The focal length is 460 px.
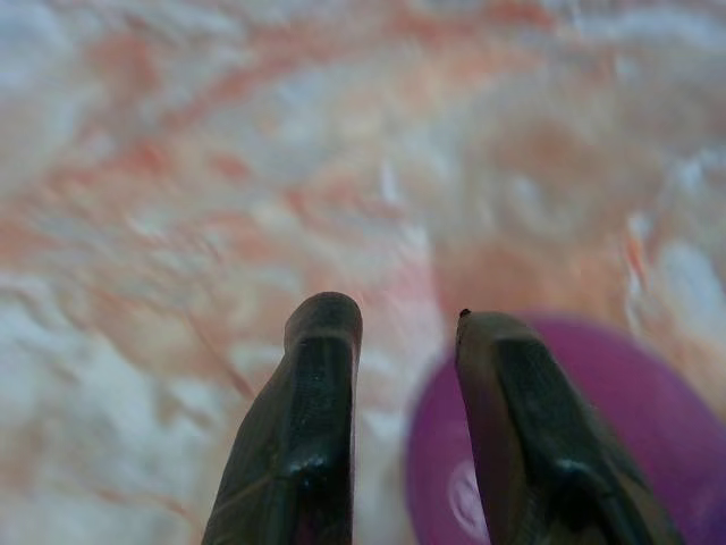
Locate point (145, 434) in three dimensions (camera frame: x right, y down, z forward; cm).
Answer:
(-8.7, 6.6, 18.3)

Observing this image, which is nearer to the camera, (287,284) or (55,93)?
(287,284)

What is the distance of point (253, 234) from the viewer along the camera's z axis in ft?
0.78

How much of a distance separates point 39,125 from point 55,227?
88 mm

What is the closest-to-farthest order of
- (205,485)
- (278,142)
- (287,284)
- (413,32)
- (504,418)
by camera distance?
1. (504,418)
2. (205,485)
3. (287,284)
4. (278,142)
5. (413,32)

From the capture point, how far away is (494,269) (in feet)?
0.75

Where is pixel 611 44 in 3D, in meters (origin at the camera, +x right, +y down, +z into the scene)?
(0.186, -0.167, 0.336)

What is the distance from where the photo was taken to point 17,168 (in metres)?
0.26

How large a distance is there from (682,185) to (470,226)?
131 millimetres

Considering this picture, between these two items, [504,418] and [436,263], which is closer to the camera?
[504,418]

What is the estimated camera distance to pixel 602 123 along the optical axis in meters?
0.29

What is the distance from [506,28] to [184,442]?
35.0cm

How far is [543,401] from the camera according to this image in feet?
0.21

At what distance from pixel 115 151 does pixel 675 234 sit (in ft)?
1.04

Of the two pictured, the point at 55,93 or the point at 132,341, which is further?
the point at 55,93

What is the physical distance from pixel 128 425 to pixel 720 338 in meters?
0.26

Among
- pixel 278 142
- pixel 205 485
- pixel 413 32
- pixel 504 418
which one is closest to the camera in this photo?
pixel 504 418

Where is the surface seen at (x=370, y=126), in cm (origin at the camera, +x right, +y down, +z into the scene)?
(0.5, -8.8, 28.3)

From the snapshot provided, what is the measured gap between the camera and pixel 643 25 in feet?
1.15

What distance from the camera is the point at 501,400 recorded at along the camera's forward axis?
0.221 feet

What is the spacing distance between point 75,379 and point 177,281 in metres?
0.06

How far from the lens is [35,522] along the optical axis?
16.6cm

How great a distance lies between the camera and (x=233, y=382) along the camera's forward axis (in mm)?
195
